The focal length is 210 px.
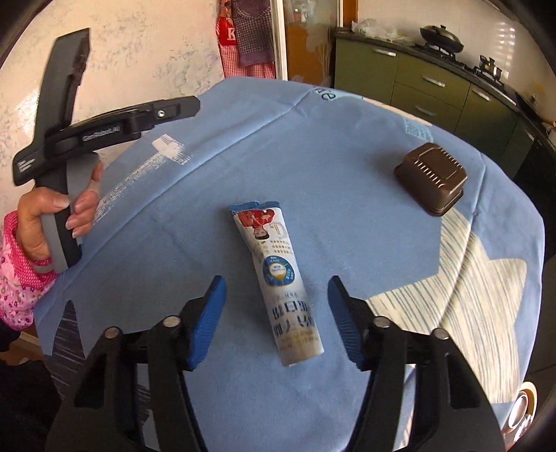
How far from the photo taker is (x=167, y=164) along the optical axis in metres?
0.23

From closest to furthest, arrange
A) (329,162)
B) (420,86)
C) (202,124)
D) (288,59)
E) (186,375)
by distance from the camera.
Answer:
(186,375)
(329,162)
(202,124)
(288,59)
(420,86)

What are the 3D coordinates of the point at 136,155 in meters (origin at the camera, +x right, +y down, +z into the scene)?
(-0.207, -0.108, 0.257)

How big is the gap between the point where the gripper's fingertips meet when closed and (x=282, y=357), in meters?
0.04

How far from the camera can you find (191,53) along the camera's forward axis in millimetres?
627

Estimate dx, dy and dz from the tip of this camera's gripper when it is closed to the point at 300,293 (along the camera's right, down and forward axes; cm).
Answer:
(1.3, 0.0, -1.3)

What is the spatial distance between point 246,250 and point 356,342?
0.339 feet

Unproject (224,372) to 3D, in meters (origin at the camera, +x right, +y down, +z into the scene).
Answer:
(-0.031, 0.088, 0.106)

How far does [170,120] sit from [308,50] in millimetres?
1094

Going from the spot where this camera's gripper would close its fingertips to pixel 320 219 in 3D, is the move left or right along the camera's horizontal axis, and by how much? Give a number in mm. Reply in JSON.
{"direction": "right", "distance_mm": 34}

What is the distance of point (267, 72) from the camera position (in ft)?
2.65

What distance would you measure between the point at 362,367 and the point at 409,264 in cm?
10.2

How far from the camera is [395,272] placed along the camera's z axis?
133 millimetres

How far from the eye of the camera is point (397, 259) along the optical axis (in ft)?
0.45

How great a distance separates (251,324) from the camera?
0.406ft

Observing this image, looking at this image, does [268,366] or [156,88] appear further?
[156,88]

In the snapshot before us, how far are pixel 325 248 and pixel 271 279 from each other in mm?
51

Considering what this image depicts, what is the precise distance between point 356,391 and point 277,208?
0.439ft

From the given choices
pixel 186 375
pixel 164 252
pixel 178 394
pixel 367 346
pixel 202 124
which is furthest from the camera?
pixel 202 124

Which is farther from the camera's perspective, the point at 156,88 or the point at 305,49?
the point at 305,49

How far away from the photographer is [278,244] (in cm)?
13.2

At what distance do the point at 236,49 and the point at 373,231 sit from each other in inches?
41.15

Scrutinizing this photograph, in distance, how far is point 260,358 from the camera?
11.1 centimetres

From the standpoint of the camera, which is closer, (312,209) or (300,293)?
(300,293)

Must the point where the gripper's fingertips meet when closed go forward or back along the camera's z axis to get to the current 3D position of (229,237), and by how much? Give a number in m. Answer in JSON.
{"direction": "forward", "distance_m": 0.033}

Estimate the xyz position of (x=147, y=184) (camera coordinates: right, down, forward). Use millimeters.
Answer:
(-147, -50, 211)

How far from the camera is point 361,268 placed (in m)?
0.14
